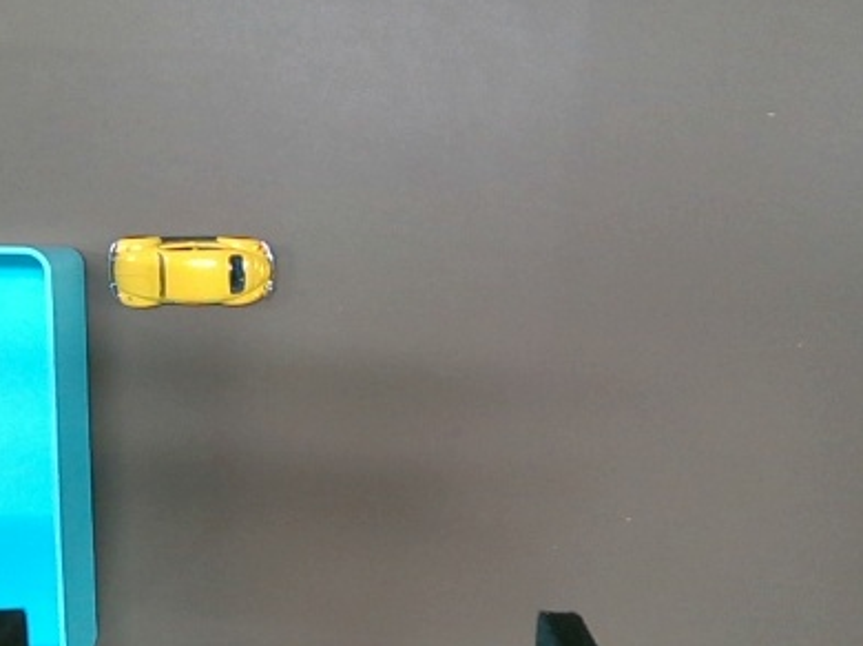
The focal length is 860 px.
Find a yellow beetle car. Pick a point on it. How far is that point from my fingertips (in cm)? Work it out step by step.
Where the fingertips would meet: at (287, 630), depth ≈ 16.4 cm
Yellow beetle car: at (153, 273), depth ≈ 57.0 cm
Forward = object depth - fingertip depth = 57.0 - 16.4 = 40.6 cm
Right of the fingertips ≈ -11.4 cm
Down from the fingertips ≈ -8.4 cm
Distance = sqrt(forward^2 + right^2 + down^2) = sqrt(40.6^2 + (-11.4)^2 + (-8.4)^2) = 43.0 cm
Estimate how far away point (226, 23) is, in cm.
57.0
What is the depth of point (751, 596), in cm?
64.2
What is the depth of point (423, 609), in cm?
64.0
